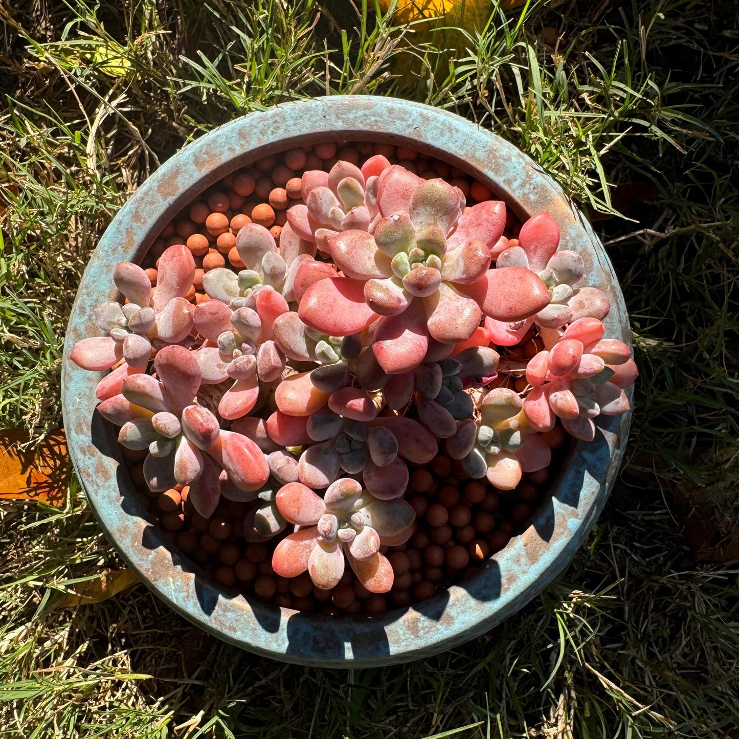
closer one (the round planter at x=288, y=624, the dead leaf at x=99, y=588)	round planter
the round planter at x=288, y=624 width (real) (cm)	19.2
